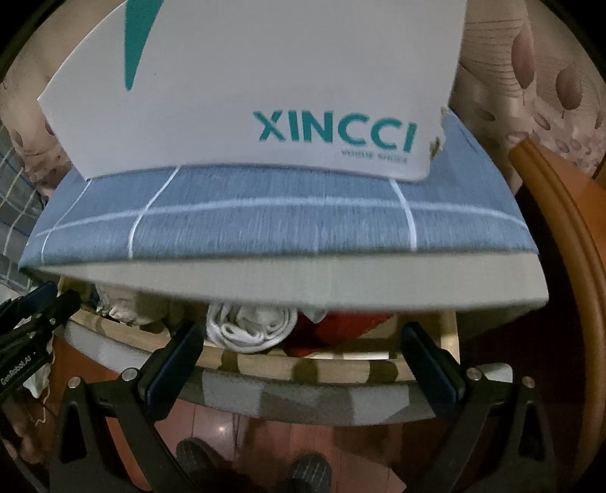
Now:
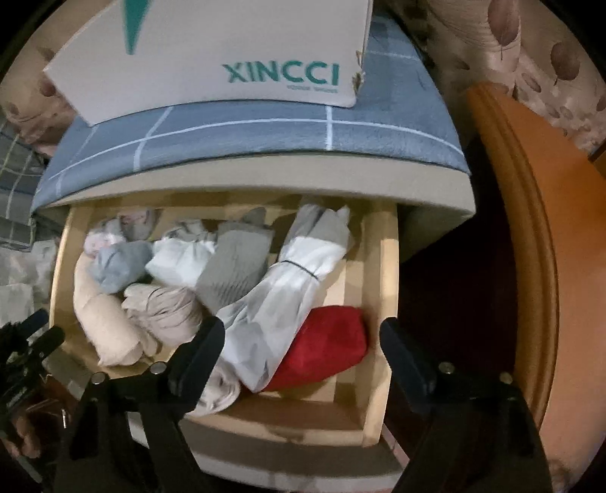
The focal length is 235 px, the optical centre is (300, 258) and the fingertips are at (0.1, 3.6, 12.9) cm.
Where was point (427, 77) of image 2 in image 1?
[472, 138]
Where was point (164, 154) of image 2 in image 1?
[169, 241]
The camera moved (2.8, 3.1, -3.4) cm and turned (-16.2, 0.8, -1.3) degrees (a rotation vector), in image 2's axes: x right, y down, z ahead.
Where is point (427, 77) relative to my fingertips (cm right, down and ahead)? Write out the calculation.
Same point in image 1: (472, 138)
Lens distortion: too large to triangulate
Estimated depth: about 13.5 cm
Right of the camera: about 11.0 cm
Down from the camera: about -15.7 cm
From the fingertips = (right, down, depth) - fingertips = (11.0, -15.7, 13.5) - (0.1, 3.6, 12.9) = (10.9, -19.3, 0.6) cm
Between the fingers? no
